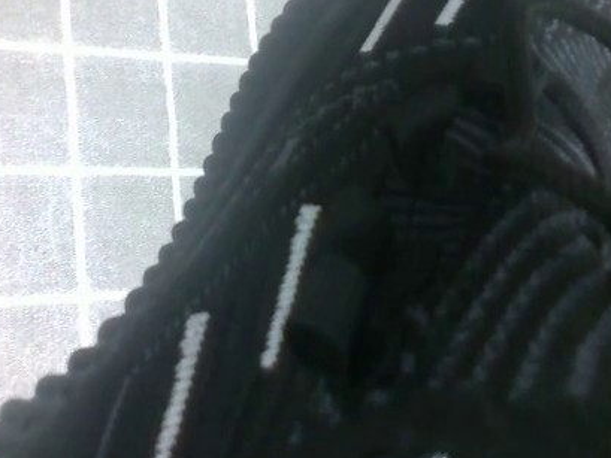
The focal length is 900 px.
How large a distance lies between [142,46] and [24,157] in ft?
0.22

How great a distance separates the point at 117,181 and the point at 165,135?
2.8 centimetres

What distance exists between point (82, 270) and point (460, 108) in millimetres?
228

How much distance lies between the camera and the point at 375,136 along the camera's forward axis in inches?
5.16

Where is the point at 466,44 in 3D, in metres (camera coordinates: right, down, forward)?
(0.026, -0.030, 0.144)

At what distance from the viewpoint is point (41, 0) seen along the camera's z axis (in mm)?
345

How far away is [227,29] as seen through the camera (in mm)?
378

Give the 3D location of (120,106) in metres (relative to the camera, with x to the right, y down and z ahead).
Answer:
(-0.073, -0.048, 0.352)

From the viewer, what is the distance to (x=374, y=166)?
0.419 ft

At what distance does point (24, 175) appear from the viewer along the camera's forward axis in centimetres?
33.1

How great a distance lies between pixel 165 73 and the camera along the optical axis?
1.187 ft

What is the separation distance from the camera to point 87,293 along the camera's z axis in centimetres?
33.4

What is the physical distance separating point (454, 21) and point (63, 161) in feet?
0.73

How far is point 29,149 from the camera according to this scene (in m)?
0.33

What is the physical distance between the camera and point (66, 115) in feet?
1.12

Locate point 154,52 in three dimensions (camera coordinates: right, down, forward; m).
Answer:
(-0.061, -0.071, 0.361)
